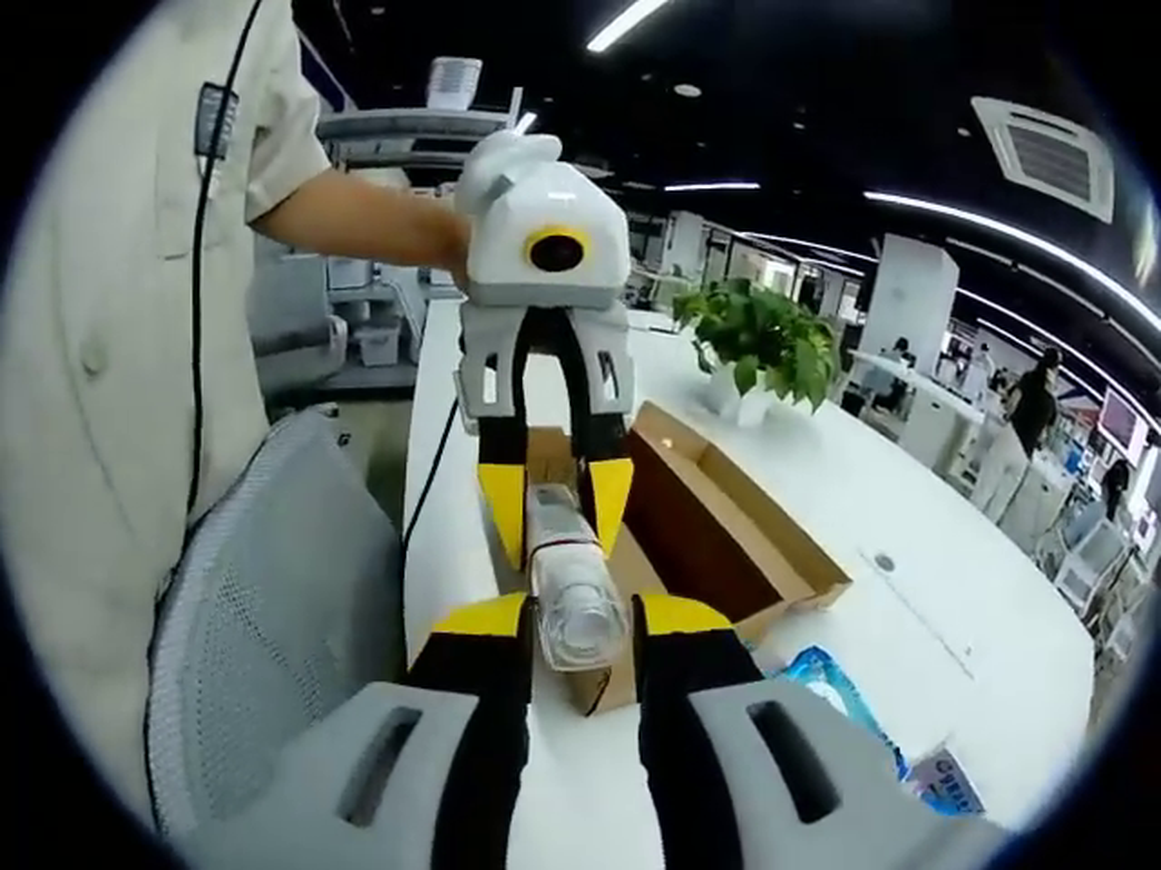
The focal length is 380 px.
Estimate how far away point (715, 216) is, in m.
5.734
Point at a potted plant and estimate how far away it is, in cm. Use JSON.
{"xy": [755, 339], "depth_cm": 64.6}
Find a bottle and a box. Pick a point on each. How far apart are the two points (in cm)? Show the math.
Bottle: at (583, 611), depth ≈ 10.1 cm
Box: at (751, 562), depth ≈ 27.8 cm
Gap across the image ≈ 15.0 cm
Depth gap = 27.8 - 10.1 = 17.7 cm
Straight-line distance = √(gap across the image² + depth gap²) = √(15.0² + 17.7²) = 23.2 cm
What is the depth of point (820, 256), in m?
5.049
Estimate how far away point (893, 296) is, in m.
3.820
